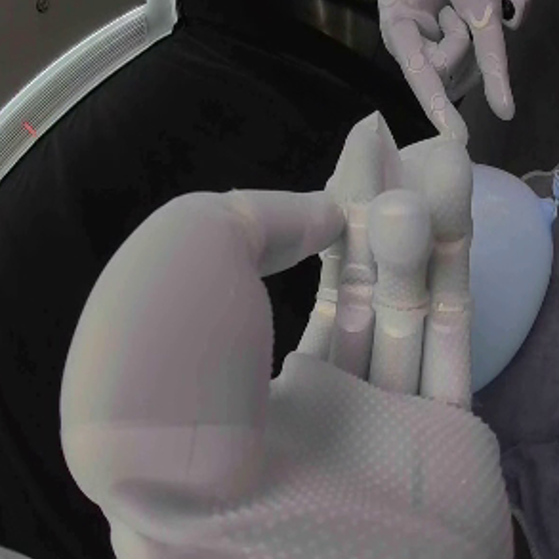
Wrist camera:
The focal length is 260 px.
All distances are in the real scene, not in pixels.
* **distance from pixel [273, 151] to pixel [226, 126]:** 23.4 cm
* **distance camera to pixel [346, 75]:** 105.6 cm
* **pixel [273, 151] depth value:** 97.8 cm
